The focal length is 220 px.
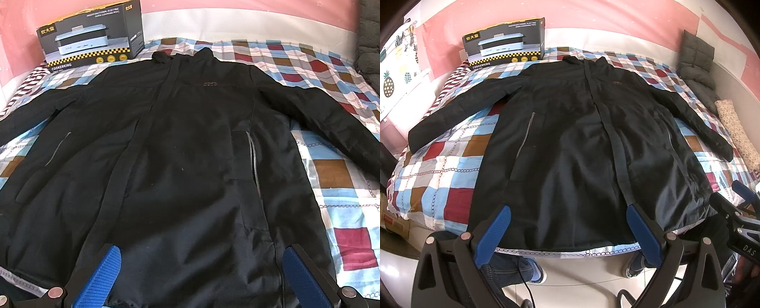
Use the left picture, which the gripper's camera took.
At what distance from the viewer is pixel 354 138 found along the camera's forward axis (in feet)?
1.154

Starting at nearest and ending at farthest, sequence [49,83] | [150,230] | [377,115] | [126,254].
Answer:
[126,254], [150,230], [377,115], [49,83]

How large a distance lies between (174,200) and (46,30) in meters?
0.926

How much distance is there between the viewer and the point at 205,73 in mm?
557

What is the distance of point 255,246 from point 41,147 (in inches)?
16.28

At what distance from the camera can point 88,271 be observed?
0.077 meters

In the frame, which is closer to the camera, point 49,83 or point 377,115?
point 377,115

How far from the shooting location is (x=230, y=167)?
29.5 cm

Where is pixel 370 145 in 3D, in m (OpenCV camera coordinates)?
(0.358, -0.034, 0.330)

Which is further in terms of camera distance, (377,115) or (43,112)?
(377,115)

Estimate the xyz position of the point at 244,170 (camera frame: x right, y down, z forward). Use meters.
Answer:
(0.075, 0.022, 0.297)

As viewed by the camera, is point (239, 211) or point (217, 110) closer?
point (239, 211)

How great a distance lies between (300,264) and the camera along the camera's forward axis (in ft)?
0.263

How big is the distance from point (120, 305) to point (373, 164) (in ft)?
1.429

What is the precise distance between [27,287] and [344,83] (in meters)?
0.988

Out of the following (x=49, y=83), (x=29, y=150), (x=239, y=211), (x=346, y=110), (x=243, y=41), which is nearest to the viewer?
(x=239, y=211)

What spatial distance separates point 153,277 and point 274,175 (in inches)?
8.25

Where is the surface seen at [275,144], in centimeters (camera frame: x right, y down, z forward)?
(13.8, -1.9, 33.8)

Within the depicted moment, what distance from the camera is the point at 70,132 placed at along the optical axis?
392 millimetres

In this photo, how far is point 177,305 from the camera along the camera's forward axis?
6.60 inches

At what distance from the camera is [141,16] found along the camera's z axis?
83.3 centimetres

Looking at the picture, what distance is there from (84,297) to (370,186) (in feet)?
1.429

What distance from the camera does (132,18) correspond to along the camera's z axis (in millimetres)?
707
